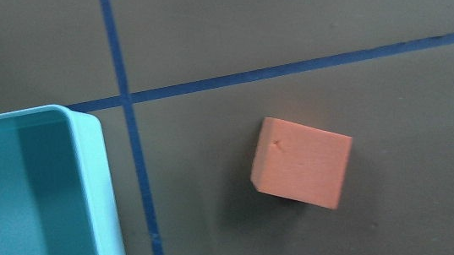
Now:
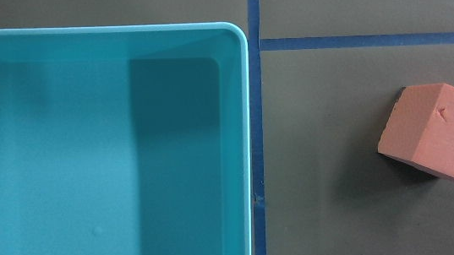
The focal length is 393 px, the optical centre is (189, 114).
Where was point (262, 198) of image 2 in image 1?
[157, 234]
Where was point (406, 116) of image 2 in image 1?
[262, 146]
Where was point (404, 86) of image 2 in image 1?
[264, 117]
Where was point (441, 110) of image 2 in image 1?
[277, 142]
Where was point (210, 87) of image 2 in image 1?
hidden
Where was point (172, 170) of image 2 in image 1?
[71, 222]
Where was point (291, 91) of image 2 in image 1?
[166, 136]
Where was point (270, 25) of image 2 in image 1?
[137, 80]
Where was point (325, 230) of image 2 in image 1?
out of view
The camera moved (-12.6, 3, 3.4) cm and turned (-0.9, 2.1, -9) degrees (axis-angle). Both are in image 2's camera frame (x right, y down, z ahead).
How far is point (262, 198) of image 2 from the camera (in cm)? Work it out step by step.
Match in image 1: (157, 234)
Lens distortion: small
Corrected for the turn = (157, 234) rotated by (0.9, -2.1, 9) degrees = (125, 220)
Disparity in x = 125 - 262 = -137 px
Pixels from centre = 125 - 189 = -64 px
Depth = (focal length * move right - pixels from centre * move ahead) / disparity = (393 * (-12.6) - (-64) * 3.4) / (-137) = (-4951.8 - (-217.6)) / (-137) = -4734.2 / (-137) = 34.6 cm
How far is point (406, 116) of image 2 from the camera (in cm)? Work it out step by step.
Match in image 1: (262, 146)
Lens distortion: small
Corrected for the turn = (262, 146) rotated by (0.9, -2.1, 9) degrees = (242, 149)
Disparity in x = 242 - 406 = -164 px
Pixels from centre = 242 - 189 = 53 px
Depth = (focal length * move right - pixels from centre * move ahead) / disparity = (393 * (-12.6) - 53 * 3.4) / (-164) = (-4951.8 - 180.2) / (-164) = -5132 / (-164) = 31.3 cm
